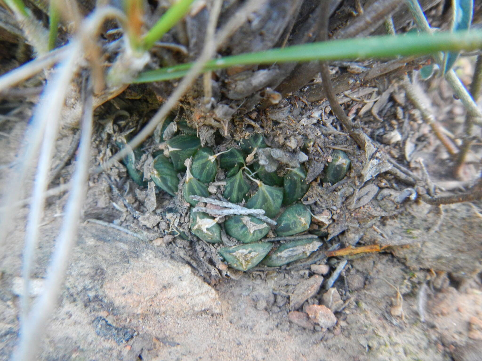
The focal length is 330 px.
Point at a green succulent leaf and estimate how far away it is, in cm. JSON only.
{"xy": [291, 252], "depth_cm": 8.6}
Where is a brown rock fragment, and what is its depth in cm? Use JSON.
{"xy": [305, 291], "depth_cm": 8.7}
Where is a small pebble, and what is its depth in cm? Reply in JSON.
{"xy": [321, 315], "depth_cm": 8.3}
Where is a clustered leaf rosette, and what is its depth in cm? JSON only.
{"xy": [238, 192], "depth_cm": 8.3}
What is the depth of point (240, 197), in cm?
8.4
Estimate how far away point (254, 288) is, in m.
0.09
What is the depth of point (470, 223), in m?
0.08
